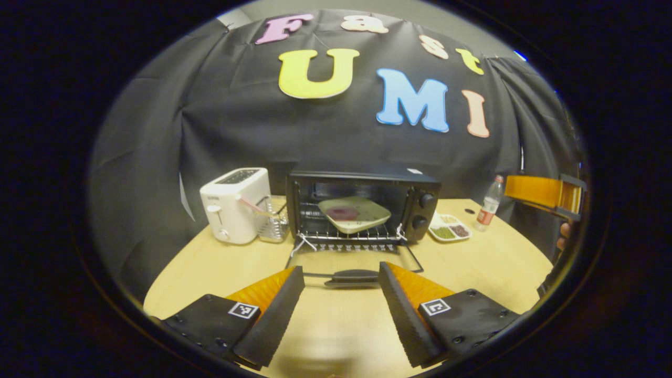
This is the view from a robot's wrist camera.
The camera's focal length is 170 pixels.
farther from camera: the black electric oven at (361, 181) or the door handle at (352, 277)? black electric oven
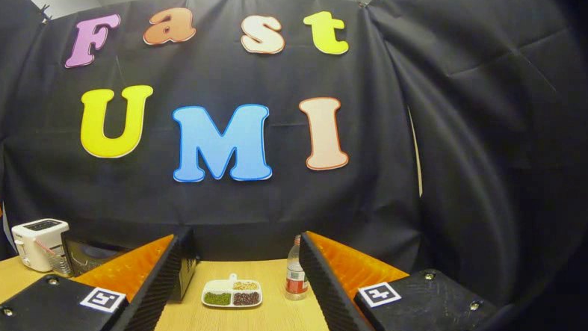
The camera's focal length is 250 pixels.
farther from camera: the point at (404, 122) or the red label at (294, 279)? point at (404, 122)
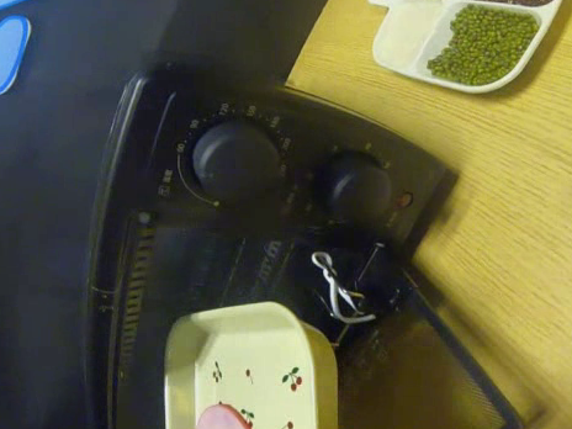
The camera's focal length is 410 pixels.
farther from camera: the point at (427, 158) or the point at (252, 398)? point at (427, 158)
